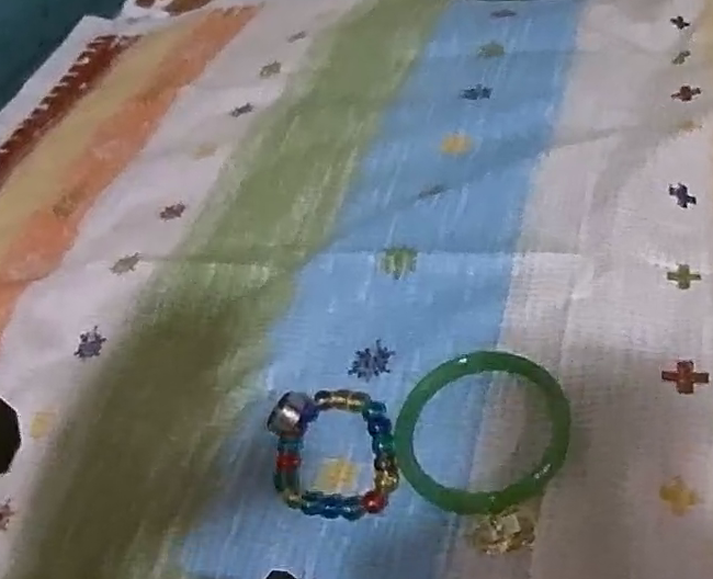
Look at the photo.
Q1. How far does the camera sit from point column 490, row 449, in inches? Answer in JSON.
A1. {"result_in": 10.3}

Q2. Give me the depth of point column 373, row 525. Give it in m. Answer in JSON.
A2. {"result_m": 0.256}

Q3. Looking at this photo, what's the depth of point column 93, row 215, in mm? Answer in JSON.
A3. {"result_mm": 493}

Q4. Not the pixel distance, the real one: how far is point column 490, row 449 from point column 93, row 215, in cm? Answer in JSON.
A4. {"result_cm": 36.8}

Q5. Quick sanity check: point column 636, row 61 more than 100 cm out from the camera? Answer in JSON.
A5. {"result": false}

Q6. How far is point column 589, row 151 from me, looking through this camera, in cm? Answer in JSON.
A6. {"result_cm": 36.6}

